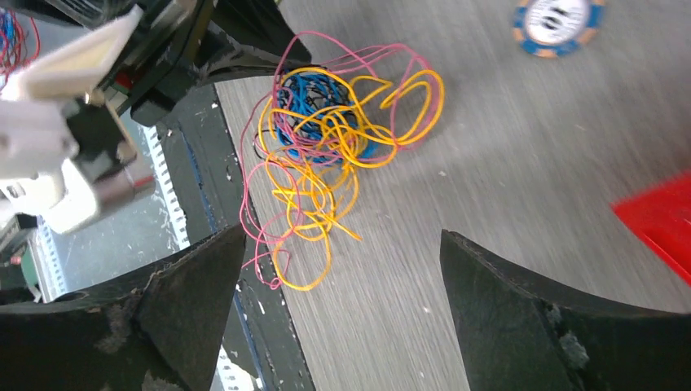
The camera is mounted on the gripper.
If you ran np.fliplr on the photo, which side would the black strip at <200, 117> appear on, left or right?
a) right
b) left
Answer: a)
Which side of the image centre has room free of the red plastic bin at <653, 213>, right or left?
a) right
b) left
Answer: b)
